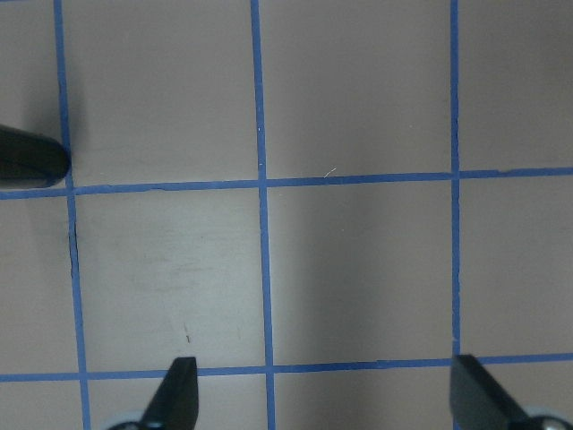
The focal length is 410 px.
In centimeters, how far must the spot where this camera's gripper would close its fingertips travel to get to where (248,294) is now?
37.2

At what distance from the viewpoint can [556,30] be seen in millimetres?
504

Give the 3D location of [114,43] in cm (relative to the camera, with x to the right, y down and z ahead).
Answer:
(-21.5, -20.8, 50.4)

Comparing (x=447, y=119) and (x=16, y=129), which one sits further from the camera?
(x=447, y=119)

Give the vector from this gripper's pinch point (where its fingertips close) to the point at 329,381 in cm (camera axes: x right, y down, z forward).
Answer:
(3.9, 15.6, 37.1)

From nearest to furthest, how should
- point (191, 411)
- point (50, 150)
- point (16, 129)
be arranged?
1. point (191, 411)
2. point (16, 129)
3. point (50, 150)

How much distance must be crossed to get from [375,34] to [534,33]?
19.6 centimetres

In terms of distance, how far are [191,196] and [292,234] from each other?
0.135m

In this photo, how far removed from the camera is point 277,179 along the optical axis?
1.690 feet

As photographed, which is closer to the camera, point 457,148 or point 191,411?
point 191,411

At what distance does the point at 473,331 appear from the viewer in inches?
20.78

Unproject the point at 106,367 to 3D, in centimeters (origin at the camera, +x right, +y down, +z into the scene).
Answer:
(-23.5, 19.6, 52.9)

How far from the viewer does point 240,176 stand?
0.515 meters

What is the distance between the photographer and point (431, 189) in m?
0.516

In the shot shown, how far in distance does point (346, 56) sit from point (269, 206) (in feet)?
0.676

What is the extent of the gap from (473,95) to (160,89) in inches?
15.12

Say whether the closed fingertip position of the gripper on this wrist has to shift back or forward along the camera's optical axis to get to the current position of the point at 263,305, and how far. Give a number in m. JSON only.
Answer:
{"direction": "forward", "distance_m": 0.365}

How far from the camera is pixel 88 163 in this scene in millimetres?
514

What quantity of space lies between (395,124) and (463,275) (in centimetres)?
20.9

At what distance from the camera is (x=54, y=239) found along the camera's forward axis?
51.9 centimetres

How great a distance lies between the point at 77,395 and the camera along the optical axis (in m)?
0.531

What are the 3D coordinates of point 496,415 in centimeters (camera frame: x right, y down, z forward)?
(5.7, 5.5, 11.3)

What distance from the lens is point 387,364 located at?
0.530 meters

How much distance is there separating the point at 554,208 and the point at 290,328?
365 mm

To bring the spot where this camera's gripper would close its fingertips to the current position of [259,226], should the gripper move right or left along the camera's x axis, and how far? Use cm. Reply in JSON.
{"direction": "left", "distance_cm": 5.1}

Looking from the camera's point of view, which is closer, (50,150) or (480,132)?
(50,150)

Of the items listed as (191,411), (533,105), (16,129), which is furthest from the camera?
(533,105)
